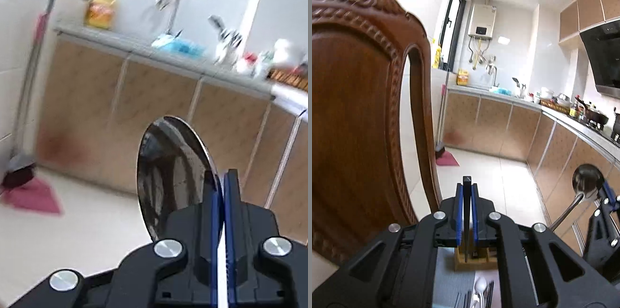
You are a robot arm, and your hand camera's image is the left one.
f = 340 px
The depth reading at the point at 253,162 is 1.68 meters.
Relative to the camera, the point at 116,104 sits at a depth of 1.68 meters.
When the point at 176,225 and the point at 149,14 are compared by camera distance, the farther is the point at 149,14.
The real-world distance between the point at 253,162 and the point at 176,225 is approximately 1.66 meters.
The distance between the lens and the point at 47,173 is 1.83 meters.
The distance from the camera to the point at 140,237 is 1.50 meters.
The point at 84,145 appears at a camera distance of 1.77 meters.
